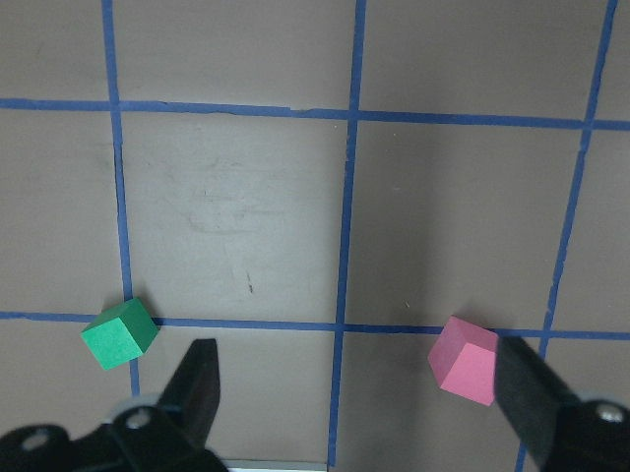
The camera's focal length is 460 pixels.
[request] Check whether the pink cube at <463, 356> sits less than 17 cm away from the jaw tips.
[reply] No
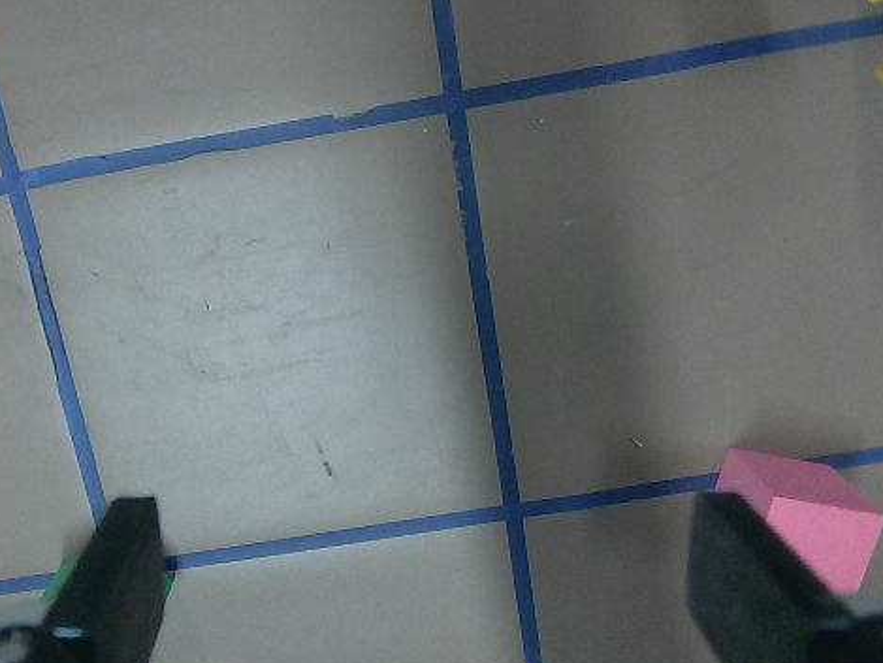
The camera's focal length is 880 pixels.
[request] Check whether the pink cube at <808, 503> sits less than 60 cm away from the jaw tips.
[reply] Yes
